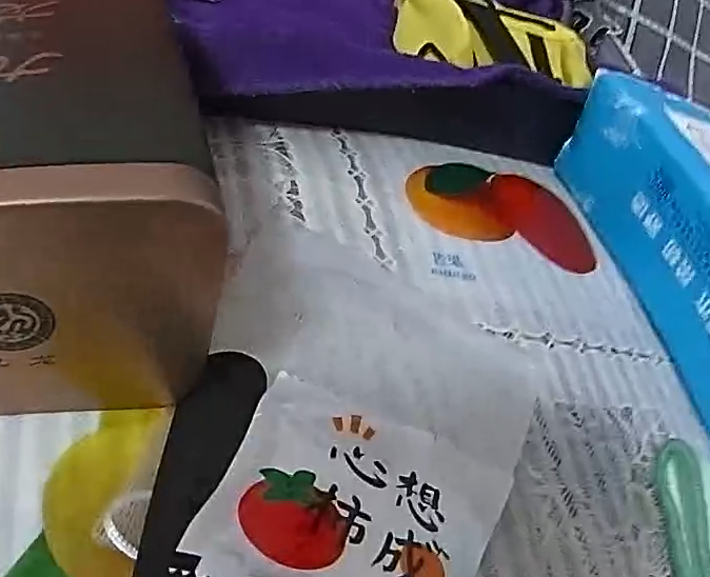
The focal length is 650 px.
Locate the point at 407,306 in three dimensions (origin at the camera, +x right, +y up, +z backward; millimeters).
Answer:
(16, -5, -194)

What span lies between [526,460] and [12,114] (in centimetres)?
14.9

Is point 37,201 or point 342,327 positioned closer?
point 37,201

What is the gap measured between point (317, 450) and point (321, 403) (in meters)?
0.015

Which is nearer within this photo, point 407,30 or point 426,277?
point 426,277

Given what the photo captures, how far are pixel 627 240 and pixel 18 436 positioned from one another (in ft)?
0.749

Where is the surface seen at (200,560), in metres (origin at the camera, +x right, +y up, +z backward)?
(-0.028, -0.051, -0.111)

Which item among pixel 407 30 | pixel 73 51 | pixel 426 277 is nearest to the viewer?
pixel 73 51

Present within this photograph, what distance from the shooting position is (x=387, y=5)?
1.183 ft

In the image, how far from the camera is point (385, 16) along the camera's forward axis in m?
0.346

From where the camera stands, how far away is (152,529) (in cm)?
11.7

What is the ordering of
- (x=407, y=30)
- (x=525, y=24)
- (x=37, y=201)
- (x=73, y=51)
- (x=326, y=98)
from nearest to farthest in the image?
(x=37, y=201) → (x=73, y=51) → (x=326, y=98) → (x=407, y=30) → (x=525, y=24)

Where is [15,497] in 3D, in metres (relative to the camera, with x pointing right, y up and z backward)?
(-0.071, -0.043, -0.117)

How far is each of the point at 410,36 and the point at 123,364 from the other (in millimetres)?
231

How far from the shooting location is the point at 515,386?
187mm

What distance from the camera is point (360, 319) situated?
0.184 meters

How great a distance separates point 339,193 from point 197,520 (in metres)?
0.133

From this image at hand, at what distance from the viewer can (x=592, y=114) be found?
0.836 ft

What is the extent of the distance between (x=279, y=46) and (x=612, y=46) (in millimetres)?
257

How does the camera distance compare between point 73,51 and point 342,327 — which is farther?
point 342,327

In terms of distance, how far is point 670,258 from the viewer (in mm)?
225

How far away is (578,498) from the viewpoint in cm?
16.7

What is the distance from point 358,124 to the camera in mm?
250
